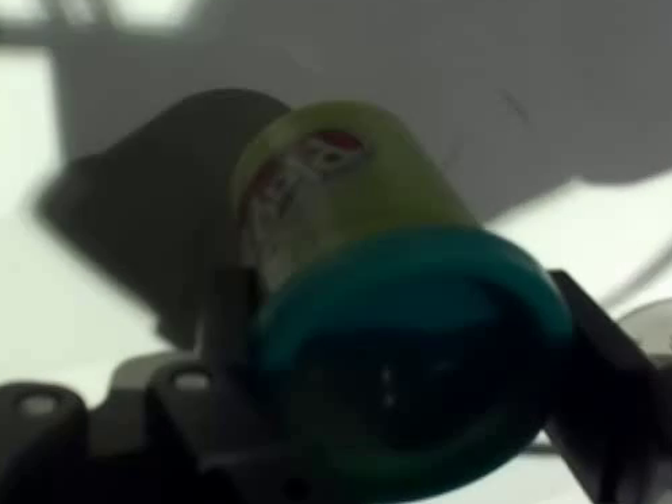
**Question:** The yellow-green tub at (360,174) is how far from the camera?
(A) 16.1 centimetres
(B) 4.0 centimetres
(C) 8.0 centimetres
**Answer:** A

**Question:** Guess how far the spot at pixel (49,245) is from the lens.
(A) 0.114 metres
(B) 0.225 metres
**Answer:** B

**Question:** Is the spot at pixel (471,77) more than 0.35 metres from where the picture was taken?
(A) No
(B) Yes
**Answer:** A

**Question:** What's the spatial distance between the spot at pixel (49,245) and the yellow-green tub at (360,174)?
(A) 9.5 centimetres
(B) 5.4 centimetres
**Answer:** A

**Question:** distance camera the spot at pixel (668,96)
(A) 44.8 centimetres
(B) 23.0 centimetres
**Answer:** B

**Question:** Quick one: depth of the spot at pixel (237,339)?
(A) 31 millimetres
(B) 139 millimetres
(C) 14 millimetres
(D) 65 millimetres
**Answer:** B

